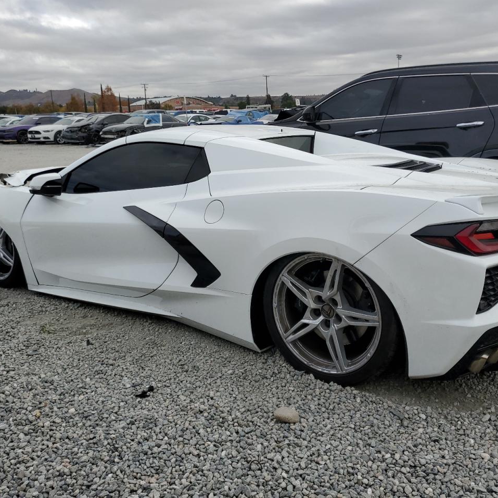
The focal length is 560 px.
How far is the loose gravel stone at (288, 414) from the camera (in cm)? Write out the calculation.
Edge pixels: (273, 413), (299, 416)
Actual span ≈ 12.4 cm
Span in pixels = √((299 − 273)² + (416 − 413)²) = 26 px
Depth = focal length × actual span ÷ span in pixels = 560 × 12.4 ÷ 26 = 267.1 cm
